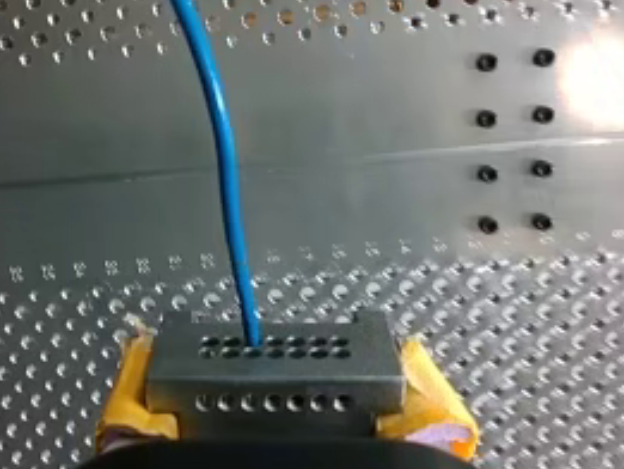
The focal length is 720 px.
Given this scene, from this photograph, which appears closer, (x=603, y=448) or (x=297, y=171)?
(x=297, y=171)

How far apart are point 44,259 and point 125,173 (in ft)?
0.25

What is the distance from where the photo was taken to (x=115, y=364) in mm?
448

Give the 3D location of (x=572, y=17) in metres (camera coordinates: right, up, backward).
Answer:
(0.139, 0.116, -0.403)

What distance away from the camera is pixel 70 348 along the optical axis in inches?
17.58

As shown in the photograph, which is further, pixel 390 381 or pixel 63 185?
pixel 63 185

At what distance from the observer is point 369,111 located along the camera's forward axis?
41.4 cm

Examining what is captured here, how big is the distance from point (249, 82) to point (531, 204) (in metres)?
0.18

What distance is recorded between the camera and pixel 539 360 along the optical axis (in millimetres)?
447

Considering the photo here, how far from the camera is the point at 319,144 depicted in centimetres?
41.8

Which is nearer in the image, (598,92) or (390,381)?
(390,381)

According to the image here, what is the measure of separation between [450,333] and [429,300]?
0.03 metres

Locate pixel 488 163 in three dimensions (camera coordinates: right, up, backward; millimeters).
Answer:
(100, 40, -421)

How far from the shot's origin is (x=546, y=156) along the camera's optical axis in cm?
42.0

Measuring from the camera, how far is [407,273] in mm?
435

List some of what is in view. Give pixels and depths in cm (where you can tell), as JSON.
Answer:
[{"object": "thin blue cable", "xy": [223, 135]}, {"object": "bright glare", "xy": [603, 80], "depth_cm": 41.0}]

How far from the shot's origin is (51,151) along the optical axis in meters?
0.42

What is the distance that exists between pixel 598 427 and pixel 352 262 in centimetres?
18.5
